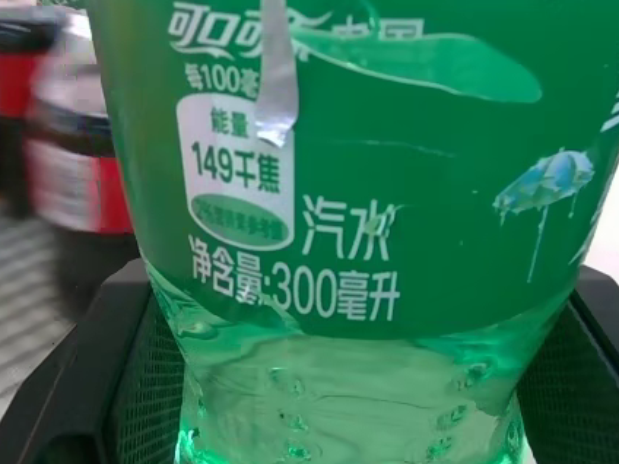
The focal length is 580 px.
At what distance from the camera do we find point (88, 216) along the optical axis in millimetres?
212

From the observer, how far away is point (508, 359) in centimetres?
6.9

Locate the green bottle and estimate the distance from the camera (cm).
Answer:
[377, 219], 5.5 cm

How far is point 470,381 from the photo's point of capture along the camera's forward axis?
0.226 ft

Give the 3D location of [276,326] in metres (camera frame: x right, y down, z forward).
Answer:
(-0.004, 0.010, 0.063)

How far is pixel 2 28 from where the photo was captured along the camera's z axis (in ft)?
0.82

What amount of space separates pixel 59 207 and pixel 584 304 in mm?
190

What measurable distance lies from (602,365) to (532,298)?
13mm

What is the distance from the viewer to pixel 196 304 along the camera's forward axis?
0.213 feet

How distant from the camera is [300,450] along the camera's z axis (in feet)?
0.24

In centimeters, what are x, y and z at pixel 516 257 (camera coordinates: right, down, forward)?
(2.1, 0.3, 5.9)

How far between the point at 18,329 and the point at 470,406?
0.769 ft

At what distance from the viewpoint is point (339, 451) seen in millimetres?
74

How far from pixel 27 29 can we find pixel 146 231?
23.6 cm

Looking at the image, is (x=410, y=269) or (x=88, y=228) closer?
(x=410, y=269)

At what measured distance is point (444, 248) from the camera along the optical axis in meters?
0.06

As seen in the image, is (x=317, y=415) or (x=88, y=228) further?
(x=88, y=228)

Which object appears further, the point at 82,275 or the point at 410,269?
the point at 82,275
